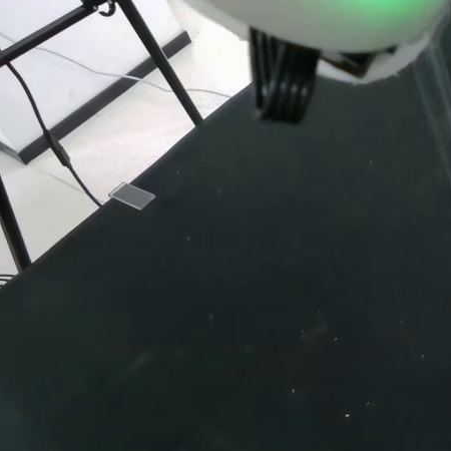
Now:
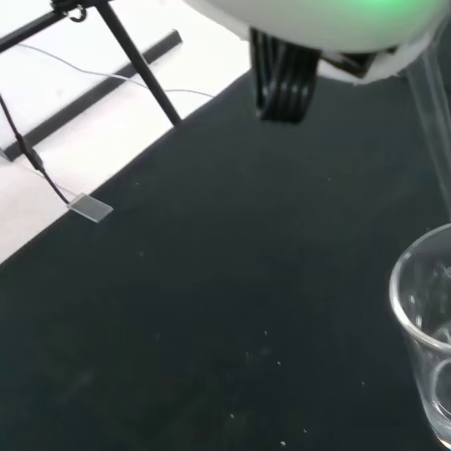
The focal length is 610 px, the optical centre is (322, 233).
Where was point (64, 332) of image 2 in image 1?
[116, 316]
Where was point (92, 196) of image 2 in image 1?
[133, 185]
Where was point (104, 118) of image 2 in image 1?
[118, 119]
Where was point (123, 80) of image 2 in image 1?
[136, 81]
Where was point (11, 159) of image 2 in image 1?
[25, 162]
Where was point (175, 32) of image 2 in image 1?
[184, 33]
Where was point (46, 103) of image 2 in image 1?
[60, 106]
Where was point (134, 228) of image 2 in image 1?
[177, 215]
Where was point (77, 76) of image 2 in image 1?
[91, 78]
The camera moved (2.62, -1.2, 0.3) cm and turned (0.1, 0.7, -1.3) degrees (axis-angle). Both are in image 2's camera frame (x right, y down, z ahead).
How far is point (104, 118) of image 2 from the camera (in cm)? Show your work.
Match in image 1: (118, 119)
Lens distortion: small
Without the rotation = (118, 119) rotated by (-0.1, -0.7, 1.3) degrees = (112, 115)
Disparity in x = 112 - 104 = 8 px, too small to triangulate
Depth ≈ 218.0 cm
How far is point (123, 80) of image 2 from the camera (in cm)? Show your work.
Match in image 1: (136, 81)
Lens distortion: small
Without the rotation = (136, 81) rotated by (-0.1, -0.7, 1.3) degrees = (131, 77)
Disparity in x = 131 - 123 = 8 px, too small to triangulate
Depth ≈ 233.0 cm
